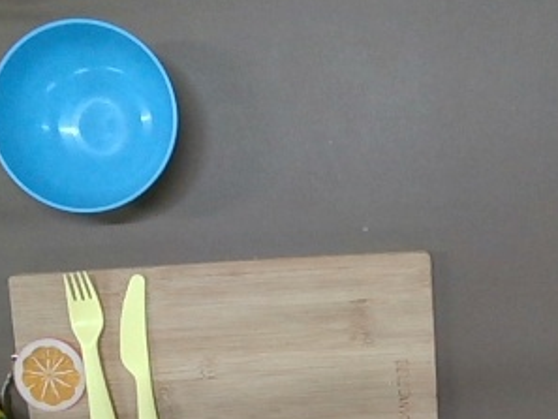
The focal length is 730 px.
1. From the spot at pixel (354, 369), how far is the spot at pixel (85, 4)? Use centimeters.
Close to 34.8 centimeters.
2. From the spot at pixel (121, 403), how far is the spot at pixel (57, 269)? Use centimeters.
Close to 11.7 centimeters.
3. From the spot at pixel (310, 292), how far is the spot at pixel (386, 393)? Use centimeters.
Close to 10.0 centimeters.
4. Less than 100 centimeters between the lens and the spot at pixel (386, 393)?
yes
